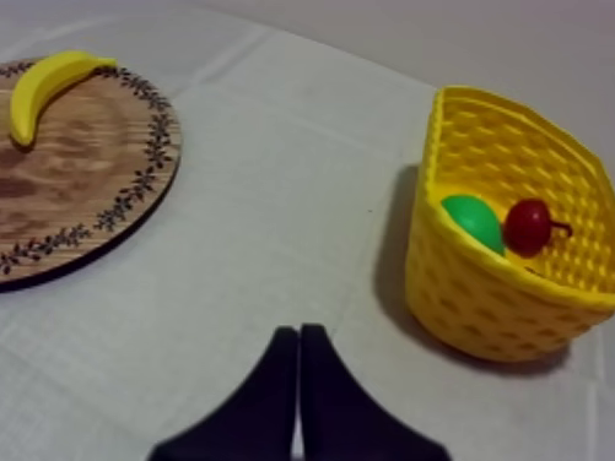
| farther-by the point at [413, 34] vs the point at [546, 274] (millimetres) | 189 |
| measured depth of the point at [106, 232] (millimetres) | 317 |
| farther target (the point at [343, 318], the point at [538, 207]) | point at [538, 207] |
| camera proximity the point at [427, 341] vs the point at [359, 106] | point at [427, 341] |
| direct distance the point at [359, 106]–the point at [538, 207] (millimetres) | 234 |
